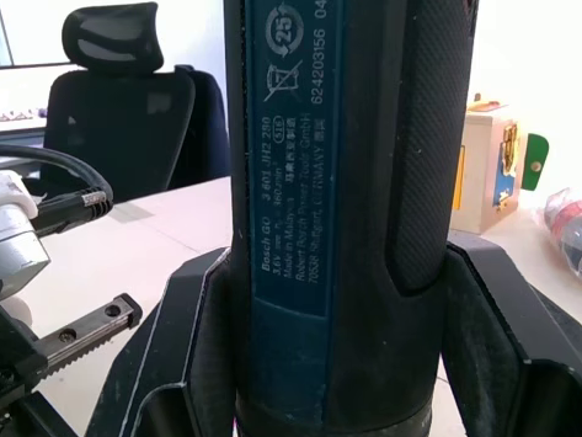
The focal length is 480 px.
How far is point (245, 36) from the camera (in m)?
0.063
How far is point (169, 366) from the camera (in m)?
0.062
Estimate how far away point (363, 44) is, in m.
0.059
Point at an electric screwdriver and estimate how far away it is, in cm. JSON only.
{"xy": [348, 42], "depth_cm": 5.9}
